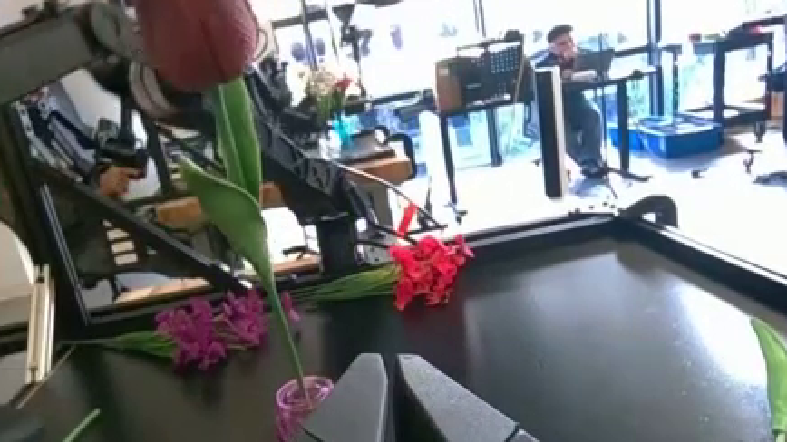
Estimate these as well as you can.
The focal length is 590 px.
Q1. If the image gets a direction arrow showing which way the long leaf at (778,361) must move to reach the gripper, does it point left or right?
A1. left

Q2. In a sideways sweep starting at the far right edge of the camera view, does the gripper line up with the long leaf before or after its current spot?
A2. before

